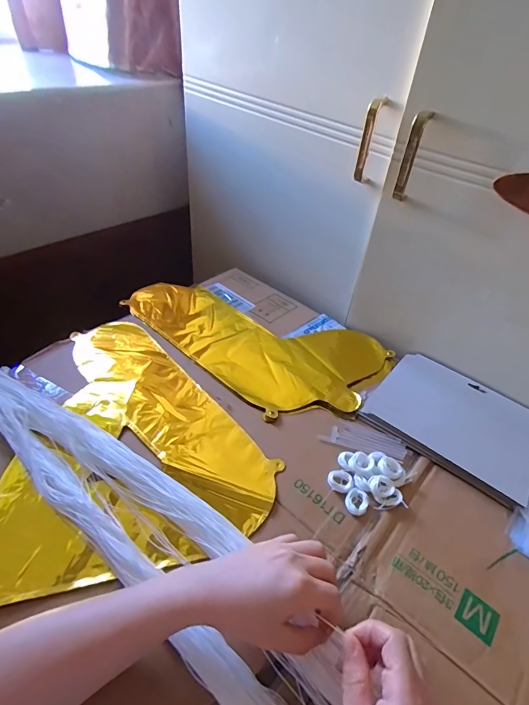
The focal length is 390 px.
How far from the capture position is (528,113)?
0.598 m

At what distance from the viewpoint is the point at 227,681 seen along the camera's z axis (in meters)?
0.313

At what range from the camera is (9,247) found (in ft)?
3.150

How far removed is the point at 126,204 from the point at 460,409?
1049 millimetres

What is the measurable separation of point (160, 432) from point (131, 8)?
97.9 cm

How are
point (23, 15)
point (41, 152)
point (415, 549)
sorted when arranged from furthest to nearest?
point (23, 15)
point (41, 152)
point (415, 549)

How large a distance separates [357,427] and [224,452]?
177 mm

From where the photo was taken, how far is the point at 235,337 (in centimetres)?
63.2

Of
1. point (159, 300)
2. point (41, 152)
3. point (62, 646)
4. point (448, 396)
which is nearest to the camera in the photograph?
point (62, 646)

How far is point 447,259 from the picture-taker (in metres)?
0.602

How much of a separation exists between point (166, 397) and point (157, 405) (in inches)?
0.77

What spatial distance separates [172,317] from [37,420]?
0.273 metres

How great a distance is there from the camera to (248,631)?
295 millimetres

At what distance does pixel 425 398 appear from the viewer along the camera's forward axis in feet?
1.803

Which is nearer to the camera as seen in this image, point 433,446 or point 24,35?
point 433,446

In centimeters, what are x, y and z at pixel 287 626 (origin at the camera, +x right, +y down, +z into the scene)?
(1.8, 20.7, 29.8)

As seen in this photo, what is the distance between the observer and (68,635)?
290mm

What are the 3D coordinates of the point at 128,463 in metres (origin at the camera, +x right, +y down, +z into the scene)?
(-0.147, 0.120, 0.427)

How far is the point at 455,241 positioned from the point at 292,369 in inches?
12.18

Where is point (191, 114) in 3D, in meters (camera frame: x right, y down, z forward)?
(-0.155, -0.504, 0.836)

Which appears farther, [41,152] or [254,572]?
[41,152]

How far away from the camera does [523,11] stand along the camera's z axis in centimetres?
54.2

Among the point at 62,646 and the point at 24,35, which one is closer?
the point at 62,646
